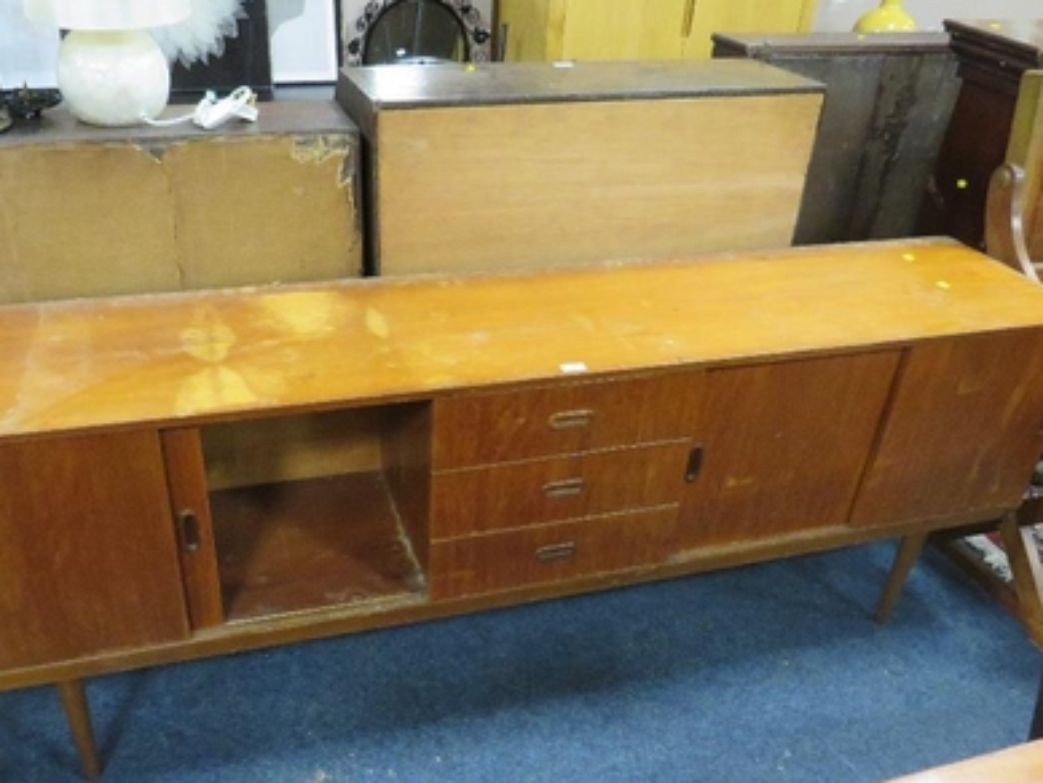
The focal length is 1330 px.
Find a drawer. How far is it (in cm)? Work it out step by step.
Pixel: (564, 419)
Endpoints: (433, 435), (701, 400)
Apparent size = sqrt((701 - 433)**2 + (435 - 400)**2) = 270 px
Physical size ~ 44.3 cm
Depth = focal length * physical size / apparent size = 1330 * 44.3 / 270 = 218.2 cm
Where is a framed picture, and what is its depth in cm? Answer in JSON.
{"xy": [38, 44], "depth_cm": 332.9}
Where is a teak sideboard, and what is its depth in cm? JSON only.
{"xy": [411, 443], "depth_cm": 228.8}
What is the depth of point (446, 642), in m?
2.66
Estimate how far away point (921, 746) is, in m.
2.46
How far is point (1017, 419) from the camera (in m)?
2.50
